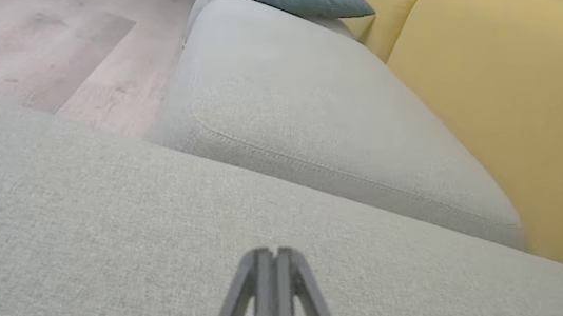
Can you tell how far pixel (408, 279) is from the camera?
39 cm, roughly.

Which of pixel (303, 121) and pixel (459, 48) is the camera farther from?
I'd go with pixel (459, 48).

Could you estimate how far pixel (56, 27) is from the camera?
It's 191 cm away.

